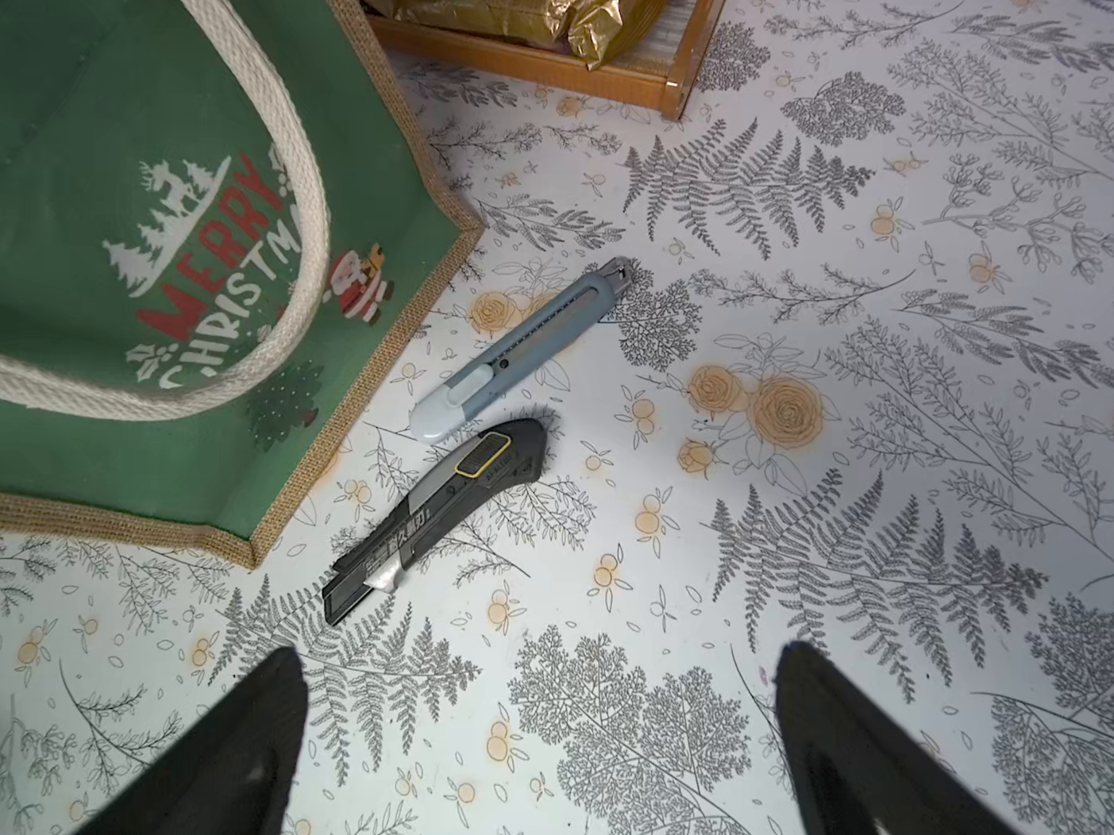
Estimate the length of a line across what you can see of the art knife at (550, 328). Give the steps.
True span ≈ 17.3 cm
Opposite edges: (413, 434), (631, 266)
Span in the image = √((631 − 413)² + (434 − 266)²) = 275 px
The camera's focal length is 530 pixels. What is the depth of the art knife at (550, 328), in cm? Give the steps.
Depth = focal length × true span ÷ span in the image = 530 × 17.3 ÷ 275 = 33.3 cm
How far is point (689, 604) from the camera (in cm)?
28.6
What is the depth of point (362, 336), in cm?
33.1
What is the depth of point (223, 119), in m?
0.202
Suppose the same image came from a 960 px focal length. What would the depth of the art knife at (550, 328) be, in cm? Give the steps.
Depth = focal length × true span ÷ span in the image = 960 × 17.3 ÷ 275 = 60.4 cm
